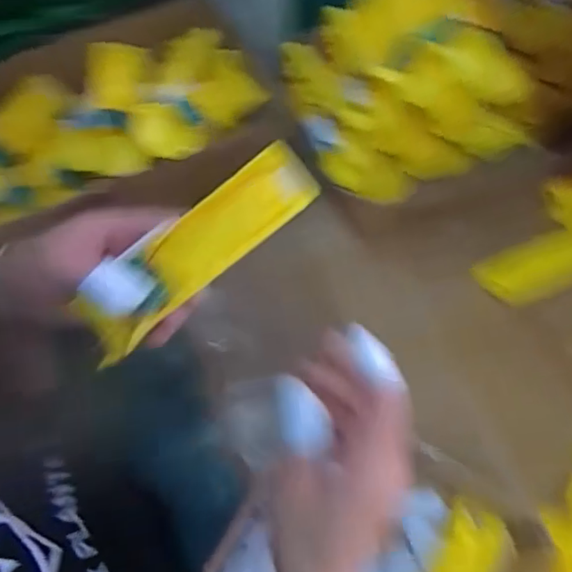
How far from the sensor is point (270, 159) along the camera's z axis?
30.5 centimetres

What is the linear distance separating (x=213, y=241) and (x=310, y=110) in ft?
0.90

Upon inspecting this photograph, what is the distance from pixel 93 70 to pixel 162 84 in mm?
74

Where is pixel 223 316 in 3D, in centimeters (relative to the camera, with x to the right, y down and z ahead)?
(-6.1, 3.0, 50.8)

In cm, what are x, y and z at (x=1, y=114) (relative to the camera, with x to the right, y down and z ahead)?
(-29.5, -17.8, 53.5)

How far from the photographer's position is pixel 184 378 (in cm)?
49.5

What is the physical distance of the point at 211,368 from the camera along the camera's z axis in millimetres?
498

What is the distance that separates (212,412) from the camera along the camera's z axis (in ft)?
1.60

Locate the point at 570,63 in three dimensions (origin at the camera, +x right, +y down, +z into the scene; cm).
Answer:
(28.4, -22.2, 51.3)

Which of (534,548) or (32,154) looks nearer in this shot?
(534,548)

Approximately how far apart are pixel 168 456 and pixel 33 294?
22.6 cm

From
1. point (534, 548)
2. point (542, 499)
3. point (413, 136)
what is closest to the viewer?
point (534, 548)

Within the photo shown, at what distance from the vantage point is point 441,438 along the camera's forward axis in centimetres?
50.5

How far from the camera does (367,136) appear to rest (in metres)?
0.49

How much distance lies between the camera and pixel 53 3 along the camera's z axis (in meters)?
0.53

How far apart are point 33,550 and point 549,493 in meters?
0.40

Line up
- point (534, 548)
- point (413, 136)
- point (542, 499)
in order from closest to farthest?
point (534, 548), point (542, 499), point (413, 136)

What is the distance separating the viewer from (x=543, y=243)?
52.4cm

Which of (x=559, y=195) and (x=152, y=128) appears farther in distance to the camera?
(x=559, y=195)

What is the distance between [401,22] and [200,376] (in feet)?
1.36

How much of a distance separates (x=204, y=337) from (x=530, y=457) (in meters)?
0.32

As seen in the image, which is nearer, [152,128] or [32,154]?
[152,128]

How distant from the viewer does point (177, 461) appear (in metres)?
0.48
